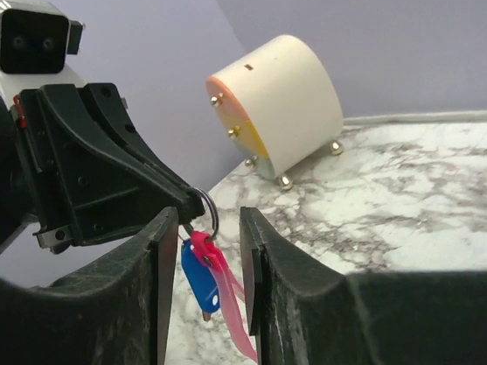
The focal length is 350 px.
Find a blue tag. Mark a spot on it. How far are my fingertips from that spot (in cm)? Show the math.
Where the fingertips would meet: pixel (208, 213), depth ≈ 14.9 cm
Blue tag: pixel (198, 274), depth ≈ 18.1 cm
Forward = object depth − fingertip depth = 18.1 − 14.9 = 3.2 cm
Right of the fingertips ≈ -0.7 cm
Down from the fingertips ≈ 3.6 cm
Total distance = √(forward² + right² + down²) = √(3.2² + (-0.7)² + 3.6²) = 4.9 cm
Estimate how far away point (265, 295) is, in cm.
8.0
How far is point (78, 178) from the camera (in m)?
0.208
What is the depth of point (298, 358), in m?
0.059
